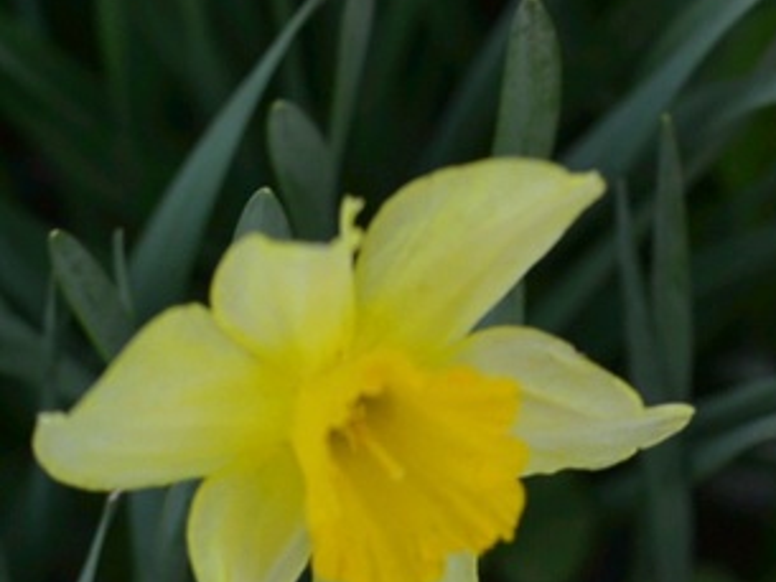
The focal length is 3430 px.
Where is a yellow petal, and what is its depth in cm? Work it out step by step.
Location: (459, 247)
Endpoints: (357, 324), (596, 174)
Apparent size = sqrt((596 - 357)**2 + (324 - 174)**2) = 282 px
True size ~ 4.0 cm
Distance from the camera = focal length * true size / apparent size = 3430 * 4.0 / 282 = 48.7 cm
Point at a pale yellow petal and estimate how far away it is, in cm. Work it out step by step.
Location: (166, 410)
Endpoints: (39, 458), (265, 372)
Apparent size = sqrt((265 - 39)**2 + (458 - 372)**2) = 242 px
True size ~ 3.3 cm
Distance from the camera = focal length * true size / apparent size = 3430 * 3.3 / 242 = 46.8 cm
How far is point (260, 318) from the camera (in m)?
0.47
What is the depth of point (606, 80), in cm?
69.3
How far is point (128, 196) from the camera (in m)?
0.68
